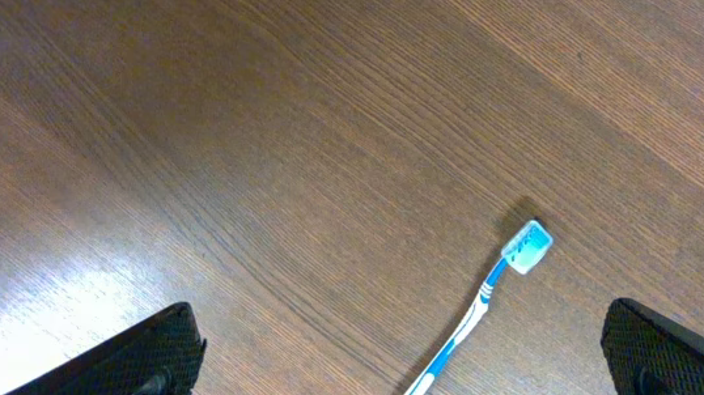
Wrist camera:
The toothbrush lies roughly 239 mm from the fingertips.
